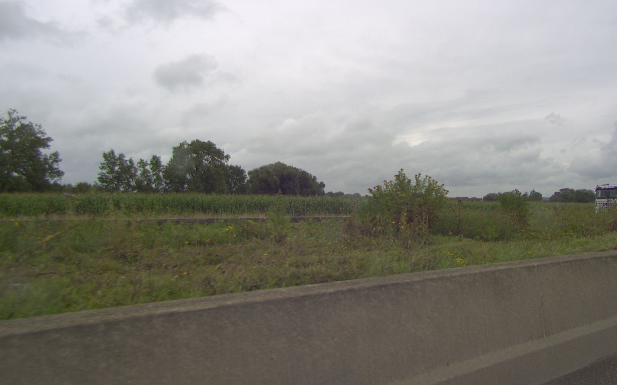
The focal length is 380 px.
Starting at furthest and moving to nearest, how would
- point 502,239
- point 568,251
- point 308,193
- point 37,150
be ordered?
point 37,150, point 308,193, point 502,239, point 568,251

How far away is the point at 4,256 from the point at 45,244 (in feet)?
1.20

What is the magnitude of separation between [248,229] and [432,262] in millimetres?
2743

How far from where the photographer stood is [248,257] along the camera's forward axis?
370 cm

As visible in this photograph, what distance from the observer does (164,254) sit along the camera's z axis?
380 cm

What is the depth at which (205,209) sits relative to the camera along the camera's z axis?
3524 cm

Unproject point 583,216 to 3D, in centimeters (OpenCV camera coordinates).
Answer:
(569, 47, 770)

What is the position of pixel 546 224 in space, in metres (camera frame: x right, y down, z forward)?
(4.72, 0.61, 7.39)

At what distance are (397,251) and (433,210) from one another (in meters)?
2.04

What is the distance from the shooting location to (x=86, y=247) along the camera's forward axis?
11.1 feet

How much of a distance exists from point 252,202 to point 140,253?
35.4 meters

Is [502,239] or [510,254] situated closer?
[510,254]

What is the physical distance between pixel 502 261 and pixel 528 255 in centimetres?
69

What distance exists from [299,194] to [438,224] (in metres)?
36.6

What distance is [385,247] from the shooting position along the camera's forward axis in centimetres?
444

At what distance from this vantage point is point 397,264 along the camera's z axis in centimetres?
301

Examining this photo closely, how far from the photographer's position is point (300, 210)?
3899cm

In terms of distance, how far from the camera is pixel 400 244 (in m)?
4.63

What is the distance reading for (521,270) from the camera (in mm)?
3202

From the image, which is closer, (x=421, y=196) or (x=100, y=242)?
(x=100, y=242)

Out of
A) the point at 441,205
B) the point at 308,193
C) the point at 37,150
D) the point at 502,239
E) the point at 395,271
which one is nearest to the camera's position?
the point at 395,271

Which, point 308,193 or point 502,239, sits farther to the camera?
point 308,193

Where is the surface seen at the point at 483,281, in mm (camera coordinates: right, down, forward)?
(1381, 677, 2953)
